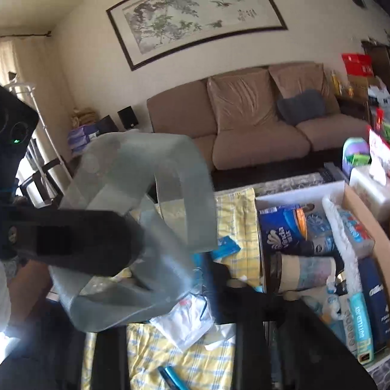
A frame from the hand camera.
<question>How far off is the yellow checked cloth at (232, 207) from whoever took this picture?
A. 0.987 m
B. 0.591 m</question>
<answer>B.</answer>
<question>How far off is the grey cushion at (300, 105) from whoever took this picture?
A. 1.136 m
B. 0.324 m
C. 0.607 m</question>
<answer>A.</answer>
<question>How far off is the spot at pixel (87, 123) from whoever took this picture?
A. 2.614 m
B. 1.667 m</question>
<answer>B.</answer>
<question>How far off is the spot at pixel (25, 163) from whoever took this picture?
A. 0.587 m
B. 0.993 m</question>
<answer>B.</answer>
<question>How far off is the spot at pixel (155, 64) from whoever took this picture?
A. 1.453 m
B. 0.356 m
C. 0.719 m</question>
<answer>A.</answer>
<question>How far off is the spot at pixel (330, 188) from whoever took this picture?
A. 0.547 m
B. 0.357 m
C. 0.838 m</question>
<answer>B.</answer>
